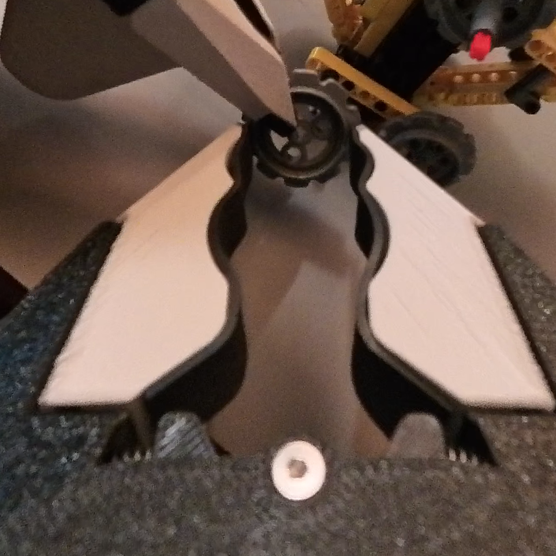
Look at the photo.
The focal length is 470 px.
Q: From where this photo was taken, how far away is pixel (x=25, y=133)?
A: 14.5 cm.
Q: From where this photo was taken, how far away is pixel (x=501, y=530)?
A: 5.3 cm.
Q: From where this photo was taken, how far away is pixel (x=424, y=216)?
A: 9.4 cm.
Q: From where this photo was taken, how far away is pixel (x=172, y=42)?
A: 9.8 cm.
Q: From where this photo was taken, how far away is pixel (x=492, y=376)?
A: 6.9 cm.
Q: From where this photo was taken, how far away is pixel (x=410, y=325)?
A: 7.6 cm.
